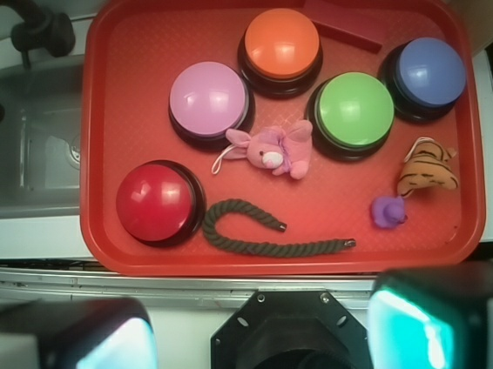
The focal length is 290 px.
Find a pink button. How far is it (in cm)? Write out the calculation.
Position in the image: (209, 97)
Endpoints: (169, 101), (248, 101)
Size in pixels = 248 - 169 = 79 px
True size ~ 7.2 cm
Depth = focal length * true size / size in pixels = 290 * 7.2 / 79 = 26.4 cm
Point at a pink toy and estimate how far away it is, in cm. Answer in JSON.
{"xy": [276, 149], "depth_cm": 26.2}
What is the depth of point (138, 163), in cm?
29.2
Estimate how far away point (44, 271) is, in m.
0.29
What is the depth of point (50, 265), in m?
0.30
